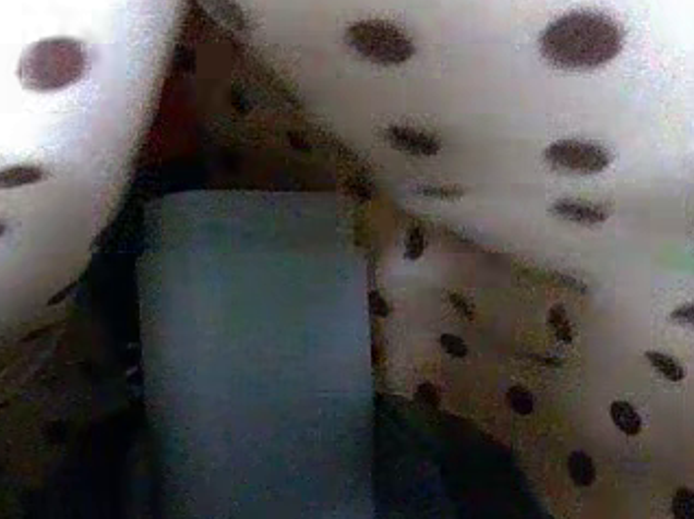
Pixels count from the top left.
What depth does the camera see pixel (22, 461) at?
10 centimeters

Depth estimate for pixel (352, 465), please.
9 centimeters

what is distance of pixel (561, 369) to the camera
10 centimeters

Say how far pixel (22, 461) is from pixel (352, 465).
4 centimeters

What's the depth to pixel (278, 332)?
9 centimeters

From where this photo was taken, how far away is pixel (378, 421)?
9 centimeters

